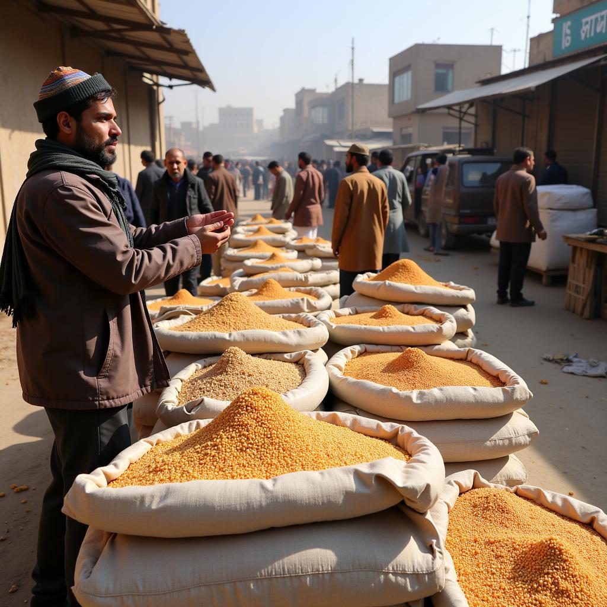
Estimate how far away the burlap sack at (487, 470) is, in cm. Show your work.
Opposite edges: (446, 477), (524, 466)
Actual size ≈ 34.3 cm
Apparent size = √((524 − 446)² + (477 − 466)²) = 79 px
Focal length ≈ 610 px
Depth = focal length × actual size ÷ apparent size = 610 × 34.3 ÷ 79 = 264.8 cm
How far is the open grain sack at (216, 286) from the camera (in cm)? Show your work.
Opposite edges: (198, 286), (231, 287)
Actual size ≈ 27.4 cm
Apparent size = √((231 − 198)² + (287 − 286)²) = 33 px
Depth = focal length × actual size ÷ apparent size = 610 × 27.4 ÷ 33 = 506.5 cm
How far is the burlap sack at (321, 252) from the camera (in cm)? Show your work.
Opposite edges: (304, 252), (333, 254)
Actual size ≈ 31.5 cm
Apparent size = √((333 − 304)² + (254 − 252)²) = 29 px
Depth = focal length × actual size ÷ apparent size = 610 × 31.5 ÷ 29 = 662.6 cm
